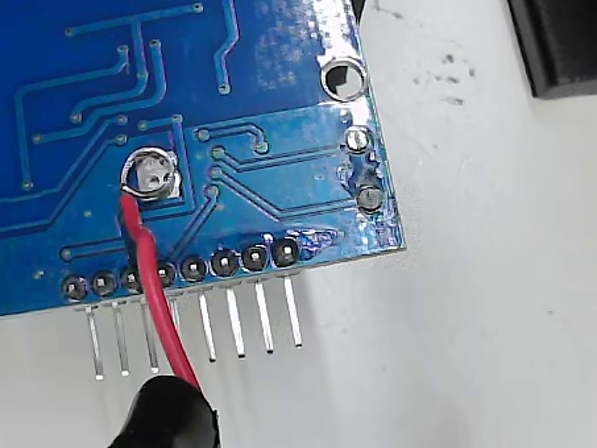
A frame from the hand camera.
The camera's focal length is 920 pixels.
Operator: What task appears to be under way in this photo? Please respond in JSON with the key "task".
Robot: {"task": "electronics assembly or inspection"}
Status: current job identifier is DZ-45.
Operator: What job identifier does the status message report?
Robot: DZ-45
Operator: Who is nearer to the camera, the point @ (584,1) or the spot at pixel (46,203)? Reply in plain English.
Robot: Closer: the spot at pixel (46,203)
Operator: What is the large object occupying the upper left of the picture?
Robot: It is a blue printed circuit board.
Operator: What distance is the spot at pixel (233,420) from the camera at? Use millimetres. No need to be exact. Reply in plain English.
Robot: The depth is 226 millimeters.
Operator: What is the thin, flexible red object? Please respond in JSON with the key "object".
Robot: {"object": "wire"}
